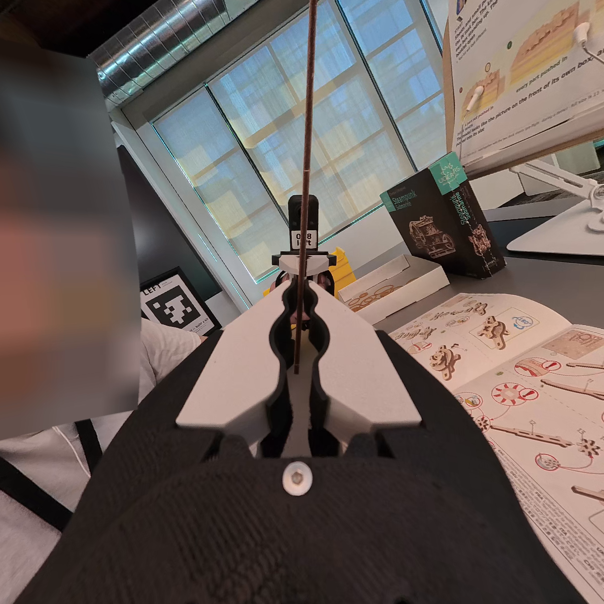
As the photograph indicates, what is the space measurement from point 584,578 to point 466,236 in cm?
32.1

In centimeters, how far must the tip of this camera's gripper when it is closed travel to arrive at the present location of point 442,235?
32.0

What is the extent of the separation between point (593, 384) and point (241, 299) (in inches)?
115.63

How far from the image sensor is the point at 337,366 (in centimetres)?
8.0

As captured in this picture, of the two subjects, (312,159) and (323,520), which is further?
(312,159)

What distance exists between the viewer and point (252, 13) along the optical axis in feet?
8.007

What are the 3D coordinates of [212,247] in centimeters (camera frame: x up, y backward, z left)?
(65.5, -302.2, 106.7)

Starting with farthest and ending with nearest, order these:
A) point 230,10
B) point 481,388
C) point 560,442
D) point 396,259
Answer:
point 230,10
point 396,259
point 481,388
point 560,442

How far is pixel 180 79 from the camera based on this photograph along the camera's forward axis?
2.602 metres

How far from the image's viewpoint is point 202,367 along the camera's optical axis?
0.262ft

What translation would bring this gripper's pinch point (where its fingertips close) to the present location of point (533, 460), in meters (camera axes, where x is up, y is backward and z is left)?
(-0.106, 0.005, -0.137)

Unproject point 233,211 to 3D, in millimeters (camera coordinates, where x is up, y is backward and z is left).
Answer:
(1071, -2989, 811)

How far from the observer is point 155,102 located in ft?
8.719

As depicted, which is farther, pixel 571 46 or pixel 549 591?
pixel 571 46

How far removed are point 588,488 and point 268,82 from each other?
141.34 inches

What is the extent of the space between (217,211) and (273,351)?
3.246m

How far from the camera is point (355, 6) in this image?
2581 millimetres

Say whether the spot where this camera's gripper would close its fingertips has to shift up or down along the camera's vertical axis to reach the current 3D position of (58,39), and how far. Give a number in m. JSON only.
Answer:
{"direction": "up", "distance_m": 2.223}

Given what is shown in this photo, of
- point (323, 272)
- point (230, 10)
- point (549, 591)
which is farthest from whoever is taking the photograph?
point (230, 10)

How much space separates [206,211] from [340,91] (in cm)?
196.4

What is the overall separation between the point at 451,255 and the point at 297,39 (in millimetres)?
3488

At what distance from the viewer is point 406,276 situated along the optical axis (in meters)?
0.525

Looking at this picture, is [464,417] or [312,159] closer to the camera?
[464,417]

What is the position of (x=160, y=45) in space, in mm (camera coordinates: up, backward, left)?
(2001, -1974, 1101)

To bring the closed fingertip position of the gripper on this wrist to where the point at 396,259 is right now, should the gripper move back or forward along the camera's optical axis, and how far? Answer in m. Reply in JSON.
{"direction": "forward", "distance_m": 0.413}

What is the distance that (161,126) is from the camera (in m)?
2.777

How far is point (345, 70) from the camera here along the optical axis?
2702 millimetres
